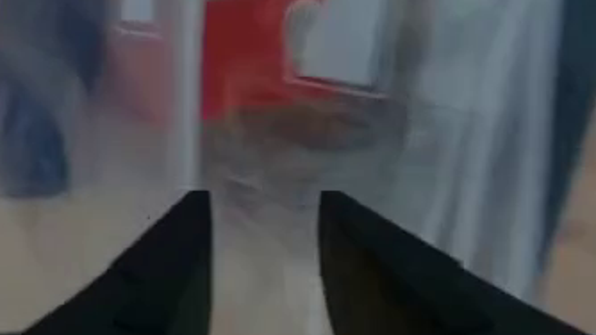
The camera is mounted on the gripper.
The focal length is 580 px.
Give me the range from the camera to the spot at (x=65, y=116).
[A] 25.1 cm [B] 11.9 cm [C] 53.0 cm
A
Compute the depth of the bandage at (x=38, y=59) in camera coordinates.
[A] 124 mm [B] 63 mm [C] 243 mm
C
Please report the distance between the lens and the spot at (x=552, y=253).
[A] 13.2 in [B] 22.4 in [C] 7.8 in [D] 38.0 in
A
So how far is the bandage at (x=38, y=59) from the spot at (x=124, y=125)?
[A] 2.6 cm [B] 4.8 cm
B
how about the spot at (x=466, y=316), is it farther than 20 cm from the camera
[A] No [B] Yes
A
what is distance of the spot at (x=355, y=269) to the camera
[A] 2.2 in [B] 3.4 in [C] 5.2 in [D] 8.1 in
B
